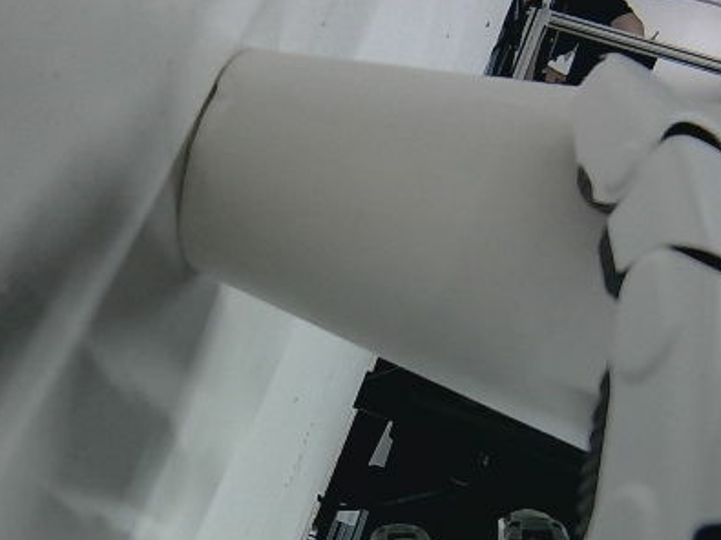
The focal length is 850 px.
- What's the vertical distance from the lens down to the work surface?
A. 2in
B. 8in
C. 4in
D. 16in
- A. 2in
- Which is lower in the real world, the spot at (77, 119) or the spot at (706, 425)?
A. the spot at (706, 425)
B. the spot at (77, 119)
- B. the spot at (77, 119)
